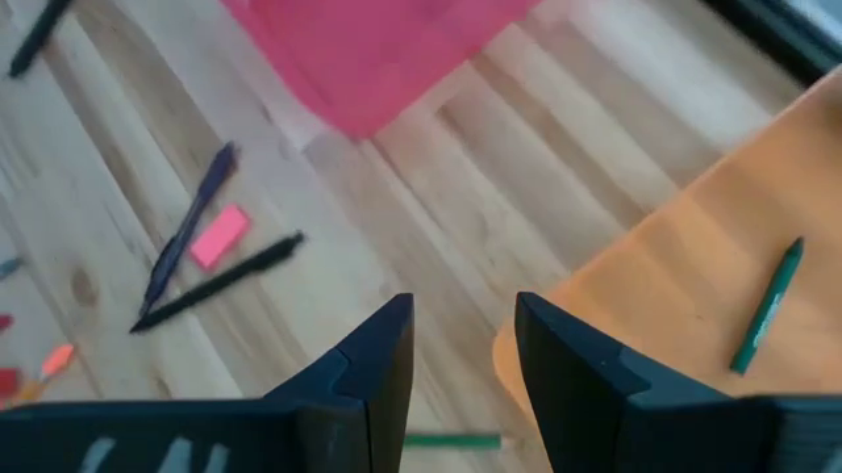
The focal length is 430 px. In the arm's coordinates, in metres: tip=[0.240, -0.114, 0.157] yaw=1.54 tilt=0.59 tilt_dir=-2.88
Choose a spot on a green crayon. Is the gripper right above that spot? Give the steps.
Green crayon: at (766, 306)
Spot straight below the gripper: (494, 319)
Offset right in the picture ~ 0.156 m
Offset up in the picture ~ 0.008 m
Picture right, in the arm's axes = (cos(yaw), sin(yaw)) = (cos(1.54), sin(1.54)) = (0.031, 1.000)
Picture up, in the arm's axes = (-sin(yaw), cos(yaw)) = (-1.000, 0.031)
Move = offset right * picture right + offset up * picture up = 0.156 * (0.031, 1.000) + 0.008 * (-1.000, 0.031) = (-0.003, 0.156) m
New position = tip + move = (0.240, -0.114) + (-0.003, 0.156) = (0.237, 0.042) m
Distance to move = sqrt((-0.003)**2 + 0.156**2) = 0.156 m
Lined up (within 0.02 m)? 0.156 >= 0.02, so no
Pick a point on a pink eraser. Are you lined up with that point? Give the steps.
Pink eraser: at (219, 237)
Spot straight below the gripper: (494, 319)
Offset right in the picture ~ -0.195 m
Offset up in the picture ~ 0.058 m
Picture right, in the arm's axes = (cos(yaw), sin(yaw)) = (cos(1.54), sin(1.54)) = (0.031, 1.000)
Picture up, in the arm's axes = (-sin(yaw), cos(yaw)) = (-1.000, 0.031)
Move = offset right * picture right + offset up * picture up = -0.195 * (0.031, 1.000) + 0.058 * (-1.000, 0.031) = (-0.064, -0.193) m
New position = tip + move = (0.240, -0.114) + (-0.064, -0.193) = (0.176, -0.307) m
Distance to move = sqrt((-0.064)**2 + (-0.193)**2) = 0.203 m
Lined up (within 0.02 m)? 0.203 >= 0.02, so no
